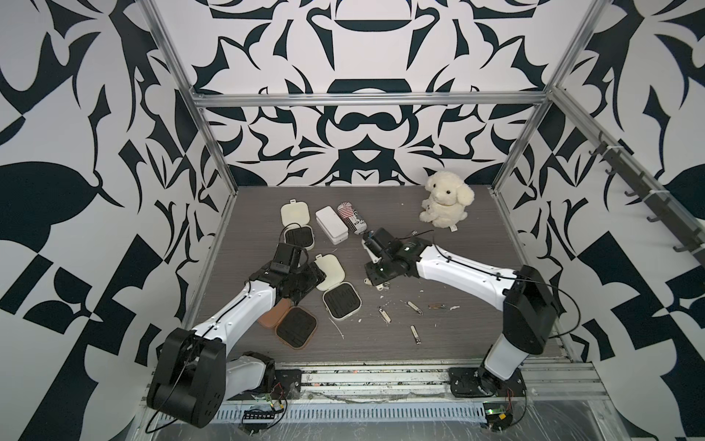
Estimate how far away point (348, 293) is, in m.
0.913
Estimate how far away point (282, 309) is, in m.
0.872
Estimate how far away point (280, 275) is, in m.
0.640
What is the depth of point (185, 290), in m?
0.945
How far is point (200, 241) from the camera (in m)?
1.028
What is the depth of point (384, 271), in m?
0.722
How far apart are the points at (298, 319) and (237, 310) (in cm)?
38.2
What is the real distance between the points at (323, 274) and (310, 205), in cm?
35.4
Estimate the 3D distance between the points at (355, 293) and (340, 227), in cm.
25.1
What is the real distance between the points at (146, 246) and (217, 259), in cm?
28.7
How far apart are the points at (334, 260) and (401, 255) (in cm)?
39.4
